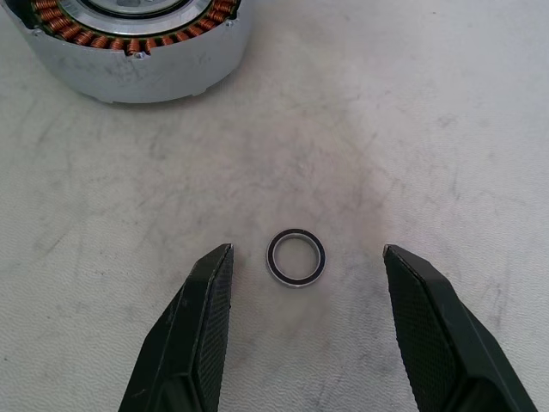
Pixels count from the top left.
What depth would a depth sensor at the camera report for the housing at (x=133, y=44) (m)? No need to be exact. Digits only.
0.11
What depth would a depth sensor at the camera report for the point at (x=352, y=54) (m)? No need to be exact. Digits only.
0.15
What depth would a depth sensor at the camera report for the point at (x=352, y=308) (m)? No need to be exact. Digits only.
0.11
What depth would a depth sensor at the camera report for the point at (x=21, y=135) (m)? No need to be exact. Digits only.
0.12
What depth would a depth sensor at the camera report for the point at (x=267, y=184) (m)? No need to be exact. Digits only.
0.12
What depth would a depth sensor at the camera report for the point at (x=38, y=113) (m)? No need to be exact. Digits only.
0.12
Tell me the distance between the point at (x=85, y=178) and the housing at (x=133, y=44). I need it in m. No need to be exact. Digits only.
0.05
